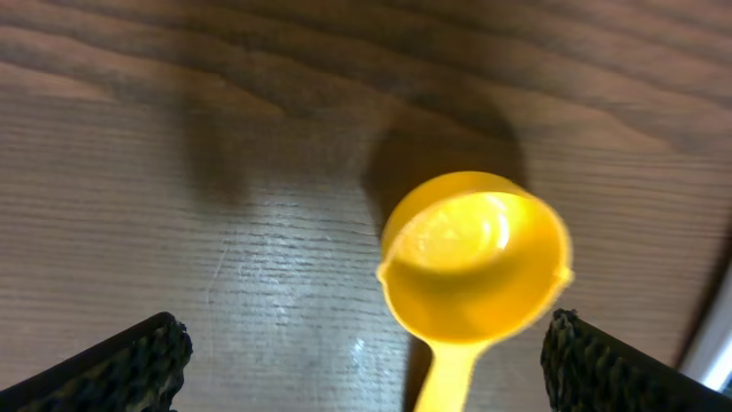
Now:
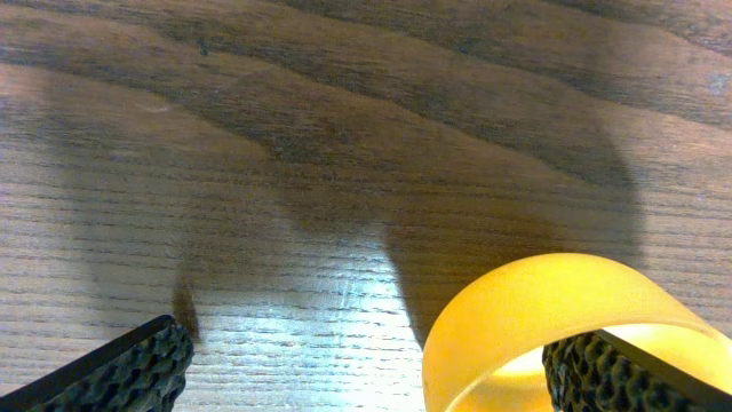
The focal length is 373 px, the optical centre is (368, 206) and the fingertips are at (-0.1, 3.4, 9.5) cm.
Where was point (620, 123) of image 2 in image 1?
[503, 97]
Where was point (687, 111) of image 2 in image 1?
[545, 90]
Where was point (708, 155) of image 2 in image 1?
[563, 118]
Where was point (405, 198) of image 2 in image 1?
[369, 143]
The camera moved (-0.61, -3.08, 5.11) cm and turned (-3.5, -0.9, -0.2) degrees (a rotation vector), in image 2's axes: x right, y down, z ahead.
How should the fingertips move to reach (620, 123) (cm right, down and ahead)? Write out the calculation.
Same point in image 1: (503, 97)
Lens distortion: small
Corrected for the turn = (503, 97) rotated by (3.5, 0.9, 0.2) degrees = (513, 72)
Parallax in x = 513 - 620 = -107 px
Pixels from centre = 513 - 368 = 145 px
Depth = (focal length × move right - pixels from centre × move ahead) / parallax = (373 × (-0.61) - 145 × 5.11) / (-107) = (-227.53 - 740.95) / (-107) = -968.48 / (-107) = 9.1 cm
Right of the camera = (x - centre x) × depth / focal length = (620 - 368) × 9.1 / 373 = 6.1 cm
Down from the camera = (y - centre y) × depth / focal length = (123 - 206) × 9.1 / 373 = -2.0 cm
Offset = (right, down, depth) - fingertips = (6.1, -2.0, 9.1) - (-0.1, 3.4, 9.5) = (6.2, -5.4, -0.4) cm
Between the fingers? no
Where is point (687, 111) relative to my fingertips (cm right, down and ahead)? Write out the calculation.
Same point in image 1: (545, 90)
Lens distortion: small
Corrected for the turn = (545, 90) rotated by (3.5, 0.9, 0.2) degrees = (557, 64)
Parallax in x = 557 - 687 = -130 px
Pixels from centre = 557 - 368 = 189 px
Depth = (focal length × move right - pixels from centre × move ahead) / parallax = (373 × (-0.61) - 189 × 5.11) / (-130) = (-227.53 - 965.79) / (-130) = -1193.32 / (-130) = 9.2 cm
Right of the camera = (x - centre x) × depth / focal length = (687 - 368) × 9.2 / 373 = 7.9 cm
Down from the camera = (y - centre y) × depth / focal length = (111 - 206) × 9.2 / 373 = -2.3 cm
Offset = (right, down, depth) - fingertips = (7.9, -2.3, 9.2) - (-0.1, 3.4, 9.5) = (8.0, -5.7, -0.3) cm
Between the fingers? no
